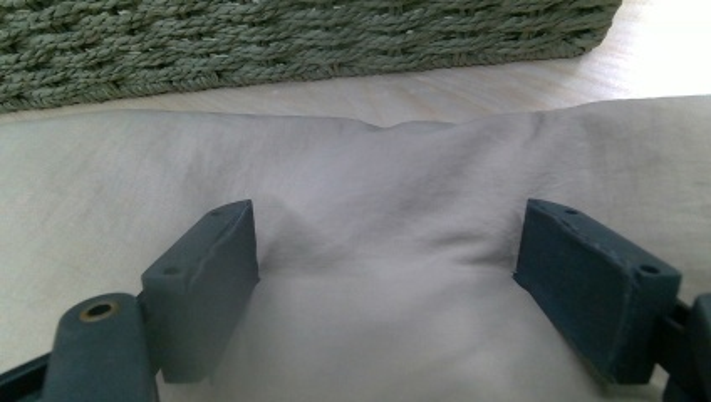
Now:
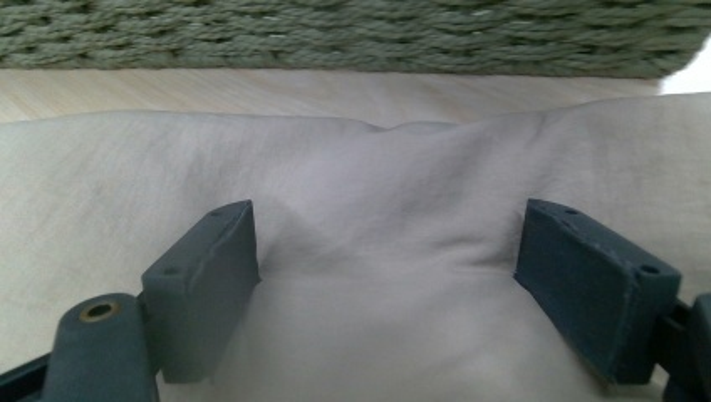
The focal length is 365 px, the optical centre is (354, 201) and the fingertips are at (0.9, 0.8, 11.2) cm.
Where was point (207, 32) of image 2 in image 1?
[201, 45]
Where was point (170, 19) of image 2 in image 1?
[163, 34]
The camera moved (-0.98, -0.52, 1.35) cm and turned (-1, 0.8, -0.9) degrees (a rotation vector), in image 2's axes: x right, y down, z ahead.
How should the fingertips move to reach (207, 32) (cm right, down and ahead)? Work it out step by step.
In image 1: (201, 45)
Lens distortion: small, but the shift is too small to rely on once the turn is undone
Depth by eye ≈ 15.0 cm
Right of the camera = (x − centre x) × depth / focal length = (207 − 354) × 15.0 / 365 = -6.0 cm
Down from the camera = (y − centre y) × depth / focal length = (32 − 201) × 15.0 / 365 = -6.9 cm
Offset = (right, down, depth) − fingertips = (-6.0, -6.9, 15.0) − (0.9, 0.8, 11.2) = (-6.9, -7.7, 3.8) cm
Between the fingers? no
